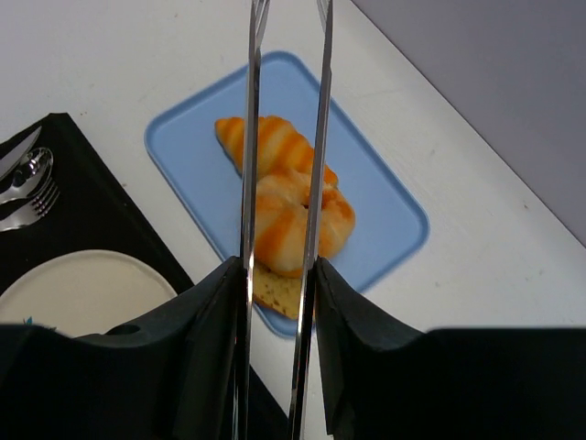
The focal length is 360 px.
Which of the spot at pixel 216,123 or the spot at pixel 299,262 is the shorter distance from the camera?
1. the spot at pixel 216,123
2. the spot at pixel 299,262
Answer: 2.
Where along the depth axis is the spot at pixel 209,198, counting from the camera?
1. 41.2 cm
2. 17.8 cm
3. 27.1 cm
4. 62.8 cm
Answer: 1.
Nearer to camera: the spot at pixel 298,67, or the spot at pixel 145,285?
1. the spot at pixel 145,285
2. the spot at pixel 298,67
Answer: 1.
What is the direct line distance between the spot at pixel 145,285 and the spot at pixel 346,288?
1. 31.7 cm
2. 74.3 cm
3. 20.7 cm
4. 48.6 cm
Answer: 1.
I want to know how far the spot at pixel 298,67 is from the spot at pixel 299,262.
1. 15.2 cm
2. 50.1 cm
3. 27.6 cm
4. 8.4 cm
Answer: 3.
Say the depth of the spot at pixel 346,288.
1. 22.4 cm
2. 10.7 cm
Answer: 2.
